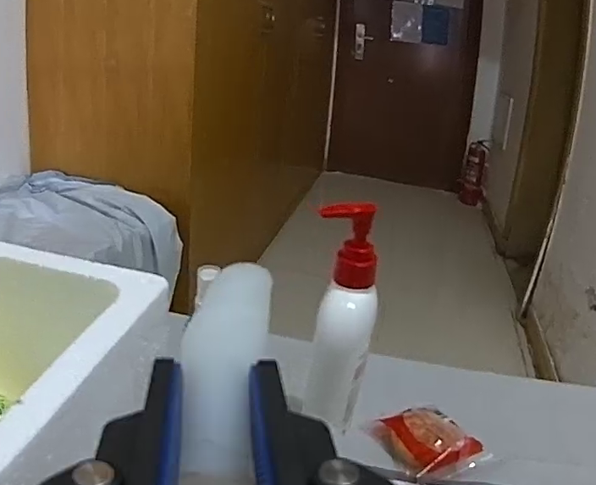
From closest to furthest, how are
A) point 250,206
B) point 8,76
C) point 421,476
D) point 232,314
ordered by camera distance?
1. point 232,314
2. point 421,476
3. point 8,76
4. point 250,206

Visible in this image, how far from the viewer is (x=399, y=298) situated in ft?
7.330

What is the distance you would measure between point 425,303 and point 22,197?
1651mm

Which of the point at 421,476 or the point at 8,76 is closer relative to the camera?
the point at 421,476

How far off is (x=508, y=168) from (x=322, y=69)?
1330 millimetres

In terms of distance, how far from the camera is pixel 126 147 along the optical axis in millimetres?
1450

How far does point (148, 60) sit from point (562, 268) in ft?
5.196

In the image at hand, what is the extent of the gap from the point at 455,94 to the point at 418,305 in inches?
78.49

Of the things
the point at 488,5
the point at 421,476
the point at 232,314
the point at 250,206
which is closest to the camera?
the point at 232,314

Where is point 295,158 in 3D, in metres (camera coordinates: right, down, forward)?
(-0.007, -0.459, 2.850)

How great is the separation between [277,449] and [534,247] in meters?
2.916

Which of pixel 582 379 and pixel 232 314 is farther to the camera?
pixel 582 379

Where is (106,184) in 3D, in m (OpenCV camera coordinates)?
(-0.576, -0.177, 1.490)

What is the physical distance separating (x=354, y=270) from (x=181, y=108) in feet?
3.809

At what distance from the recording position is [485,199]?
11.112 feet

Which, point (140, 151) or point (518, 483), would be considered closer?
point (518, 483)

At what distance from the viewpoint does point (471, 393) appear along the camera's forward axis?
1.553 feet

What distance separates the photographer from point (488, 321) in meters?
2.107

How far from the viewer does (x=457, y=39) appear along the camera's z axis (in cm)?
339.5

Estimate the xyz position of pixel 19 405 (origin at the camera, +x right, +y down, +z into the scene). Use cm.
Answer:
(-10.8, 6.6, 17.8)

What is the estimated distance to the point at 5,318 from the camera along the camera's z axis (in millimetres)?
306

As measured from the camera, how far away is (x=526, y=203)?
2.632 meters

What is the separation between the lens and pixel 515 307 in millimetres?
2244
